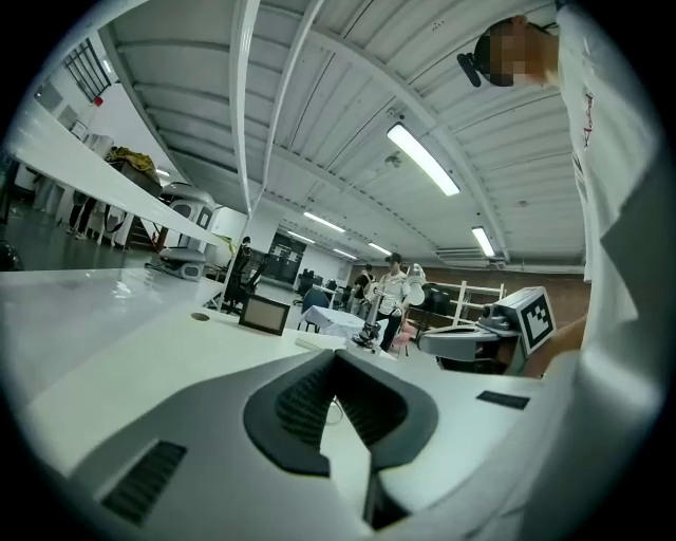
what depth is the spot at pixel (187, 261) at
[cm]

approx. 104.9 cm

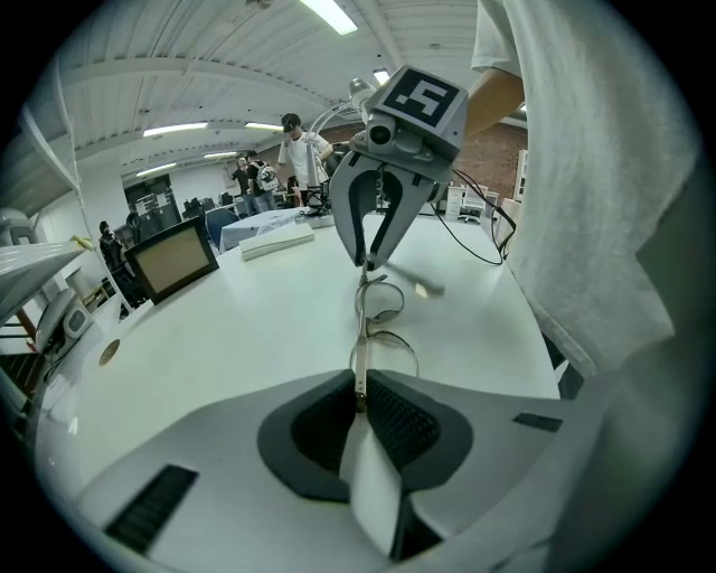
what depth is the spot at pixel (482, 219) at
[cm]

approx. 326.6 cm

